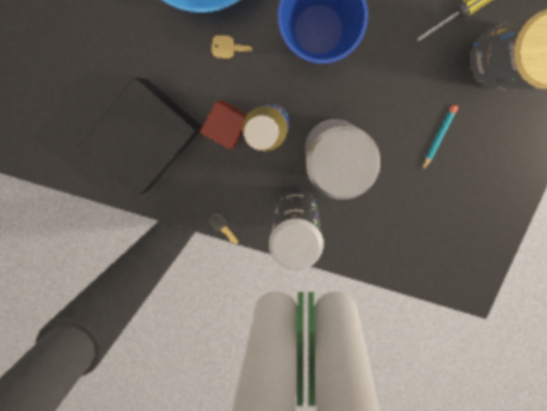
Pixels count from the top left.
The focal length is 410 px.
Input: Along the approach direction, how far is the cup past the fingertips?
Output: 41.0 cm.
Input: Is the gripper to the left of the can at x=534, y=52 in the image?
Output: Yes.
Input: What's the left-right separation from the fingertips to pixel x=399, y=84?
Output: 11.4 cm right.
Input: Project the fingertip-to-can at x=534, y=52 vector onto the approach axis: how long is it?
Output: 30.6 cm.
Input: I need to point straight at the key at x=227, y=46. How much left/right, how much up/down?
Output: 9.4 cm left; 10.0 cm up.
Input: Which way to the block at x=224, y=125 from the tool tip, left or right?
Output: Left.
